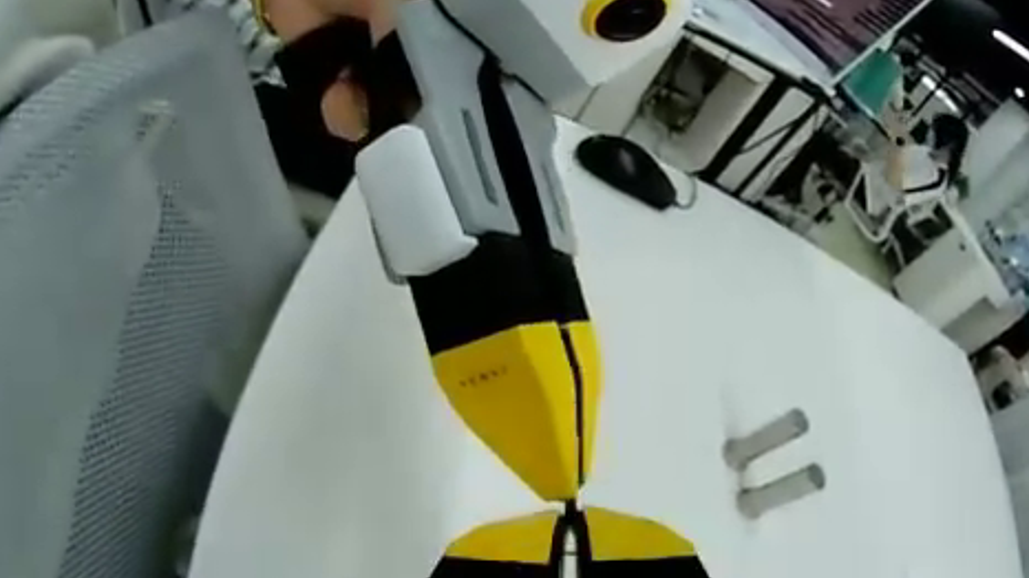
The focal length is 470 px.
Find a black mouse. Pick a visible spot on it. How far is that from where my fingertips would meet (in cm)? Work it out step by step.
Where the fingertips would meet: pixel (571, 519), depth ≈ 12.5 cm
Black mouse: pixel (619, 162), depth ≈ 43.0 cm
Ahead = object depth - fingertip depth = 43.0 - 12.5 = 30.5 cm
Right of the fingertips ≈ 5.5 cm
Down from the fingertips ≈ -19.9 cm
Distance = √(ahead² + right² + down²) = √(30.5² + 5.5² + (-19.9)²) = 36.8 cm
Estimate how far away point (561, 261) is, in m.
0.140
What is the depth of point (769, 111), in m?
0.726
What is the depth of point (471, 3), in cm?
9.8
